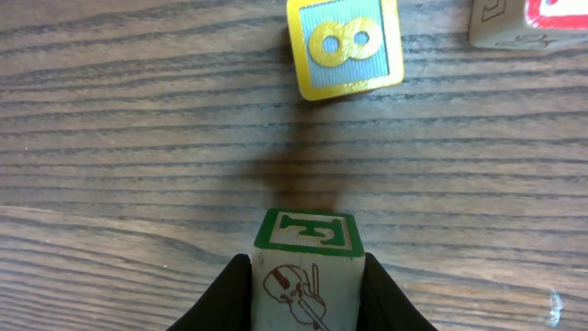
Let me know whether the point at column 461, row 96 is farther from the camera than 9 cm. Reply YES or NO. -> YES.
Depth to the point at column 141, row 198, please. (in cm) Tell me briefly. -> Depth: 13.1 cm.
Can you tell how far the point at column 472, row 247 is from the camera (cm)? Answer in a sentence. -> The camera is 12.5 cm from the point at column 472, row 247.
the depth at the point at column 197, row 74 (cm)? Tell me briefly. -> 11.8 cm from the camera.
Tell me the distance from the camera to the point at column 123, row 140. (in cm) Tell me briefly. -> Roughly 12.6 cm.
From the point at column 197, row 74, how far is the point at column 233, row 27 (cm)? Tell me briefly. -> They're about 2.3 cm apart.
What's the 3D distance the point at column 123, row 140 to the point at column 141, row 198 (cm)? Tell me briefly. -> About 2.6 cm, straight-line.
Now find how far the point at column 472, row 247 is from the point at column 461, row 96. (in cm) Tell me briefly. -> Estimated: 6.3 cm.
